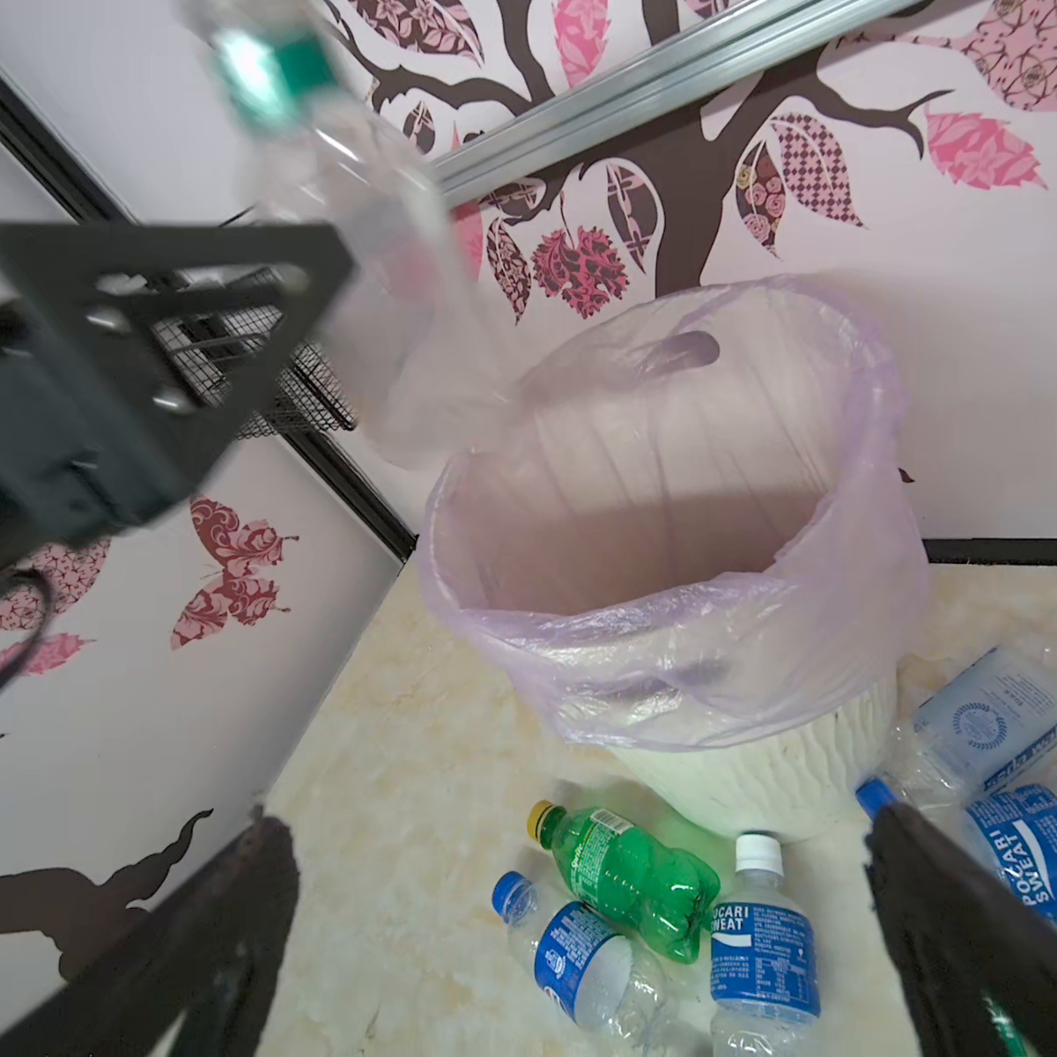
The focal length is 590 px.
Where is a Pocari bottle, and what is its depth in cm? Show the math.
Pixel: (760, 927)
Endpoints: (711, 945), (813, 945)
Apparent size = 813 − 711 = 102 px
Real size ≈ 6.0 cm
Depth = focal length × real size / apparent size = 590 × 6.0 / 102 = 34.7 cm
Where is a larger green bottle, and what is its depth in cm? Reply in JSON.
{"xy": [643, 883], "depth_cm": 41.2}
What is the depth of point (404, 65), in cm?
42.9
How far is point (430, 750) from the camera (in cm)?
64.2
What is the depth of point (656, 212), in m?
0.45
